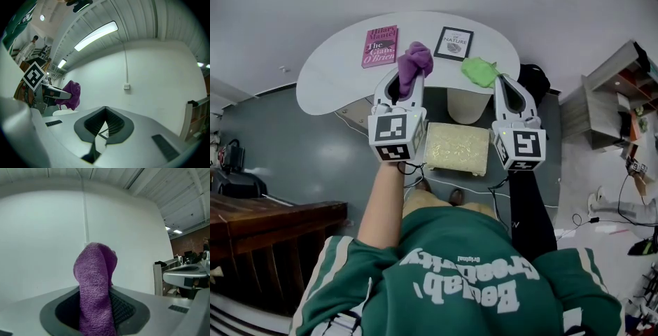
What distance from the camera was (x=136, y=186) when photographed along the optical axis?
1.163 meters

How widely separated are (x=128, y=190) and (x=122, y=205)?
1.914ft

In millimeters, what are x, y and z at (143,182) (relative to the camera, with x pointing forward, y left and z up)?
(1024, -711, 1175)

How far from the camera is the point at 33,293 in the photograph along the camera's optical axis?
46.3 centimetres

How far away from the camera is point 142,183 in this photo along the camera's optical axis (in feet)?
3.428

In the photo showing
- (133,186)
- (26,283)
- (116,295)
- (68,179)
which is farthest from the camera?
(133,186)

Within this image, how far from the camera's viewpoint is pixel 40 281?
20.22 inches

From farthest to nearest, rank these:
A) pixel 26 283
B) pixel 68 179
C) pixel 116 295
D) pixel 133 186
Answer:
pixel 133 186 > pixel 68 179 > pixel 26 283 > pixel 116 295

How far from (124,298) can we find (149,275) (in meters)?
1.248

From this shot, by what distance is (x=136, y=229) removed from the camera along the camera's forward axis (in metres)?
1.127

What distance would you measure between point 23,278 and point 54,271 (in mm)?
315

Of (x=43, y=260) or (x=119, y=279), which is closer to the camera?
(x=43, y=260)

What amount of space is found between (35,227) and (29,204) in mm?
337

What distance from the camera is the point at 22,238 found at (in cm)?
48.0

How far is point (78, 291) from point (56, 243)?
694mm

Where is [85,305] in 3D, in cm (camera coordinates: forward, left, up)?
(8.1, 2.1, -6.4)

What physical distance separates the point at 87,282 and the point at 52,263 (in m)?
0.663

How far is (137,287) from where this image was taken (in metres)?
0.947

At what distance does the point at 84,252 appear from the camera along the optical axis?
0.103 meters

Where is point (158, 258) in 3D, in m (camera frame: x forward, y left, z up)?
(1.260, -0.926, -0.118)

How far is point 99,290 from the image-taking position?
0.085m

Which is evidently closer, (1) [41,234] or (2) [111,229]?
(1) [41,234]

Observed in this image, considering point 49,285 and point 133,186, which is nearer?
point 49,285
